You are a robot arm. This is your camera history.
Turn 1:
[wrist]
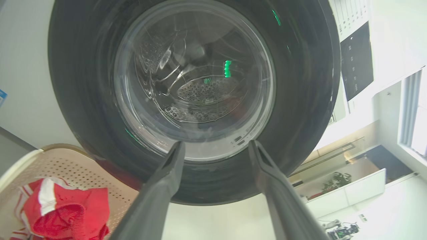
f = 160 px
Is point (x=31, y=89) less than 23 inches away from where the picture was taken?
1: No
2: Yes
2

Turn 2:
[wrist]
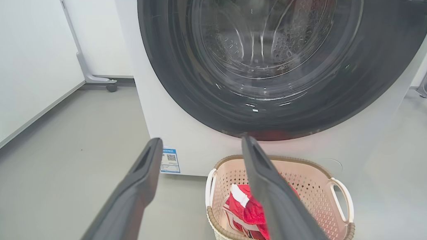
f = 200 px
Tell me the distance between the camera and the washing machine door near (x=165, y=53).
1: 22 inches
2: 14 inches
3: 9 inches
2

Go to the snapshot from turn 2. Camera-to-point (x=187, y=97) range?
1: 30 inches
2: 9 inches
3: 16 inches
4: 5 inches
3

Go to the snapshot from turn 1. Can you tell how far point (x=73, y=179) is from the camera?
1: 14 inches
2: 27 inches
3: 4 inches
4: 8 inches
1

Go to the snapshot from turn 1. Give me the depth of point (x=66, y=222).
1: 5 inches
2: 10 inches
2

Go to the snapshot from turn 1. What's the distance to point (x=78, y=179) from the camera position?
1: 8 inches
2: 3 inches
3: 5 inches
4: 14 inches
4

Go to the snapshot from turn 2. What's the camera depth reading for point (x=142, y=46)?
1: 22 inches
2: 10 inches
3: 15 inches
3

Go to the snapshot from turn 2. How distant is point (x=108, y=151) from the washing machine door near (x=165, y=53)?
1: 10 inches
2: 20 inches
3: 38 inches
2

